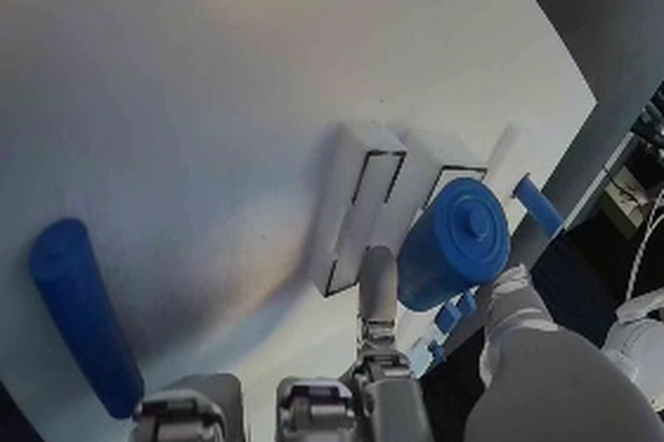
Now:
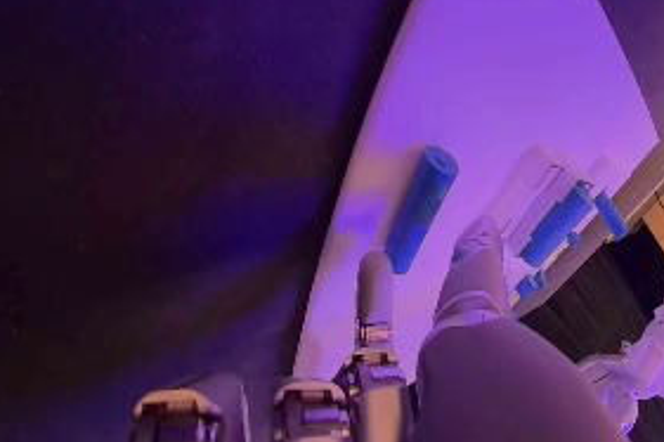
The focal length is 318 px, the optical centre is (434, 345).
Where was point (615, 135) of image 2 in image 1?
[521, 92]
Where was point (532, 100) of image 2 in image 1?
[267, 46]
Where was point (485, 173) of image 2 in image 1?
[240, 206]
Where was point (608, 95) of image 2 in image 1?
[477, 16]
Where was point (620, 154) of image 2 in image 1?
[540, 123]
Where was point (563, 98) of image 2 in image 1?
[356, 24]
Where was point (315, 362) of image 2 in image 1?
out of view
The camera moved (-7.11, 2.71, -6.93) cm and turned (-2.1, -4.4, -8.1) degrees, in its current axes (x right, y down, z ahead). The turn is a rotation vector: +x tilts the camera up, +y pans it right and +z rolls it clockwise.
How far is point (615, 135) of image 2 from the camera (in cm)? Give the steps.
In image 1: (521, 92)
Lens distortion: too large to triangulate
Depth ≈ 21.2 cm
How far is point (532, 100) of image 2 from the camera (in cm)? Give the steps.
In image 1: (267, 46)
Lens distortion: too large to triangulate
Depth ≈ 12.5 cm
